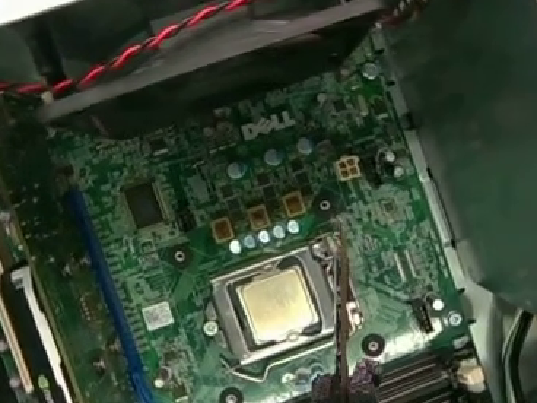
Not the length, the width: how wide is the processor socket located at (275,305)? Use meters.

The processor socket located at (275,305): about 0.056 m.

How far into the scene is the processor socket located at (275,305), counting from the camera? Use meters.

It's roughly 0.280 m from the lens.

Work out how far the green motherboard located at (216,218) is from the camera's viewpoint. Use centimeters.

About 28.3 cm from the camera.

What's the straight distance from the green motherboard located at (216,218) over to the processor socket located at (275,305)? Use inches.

approx 2.0 in

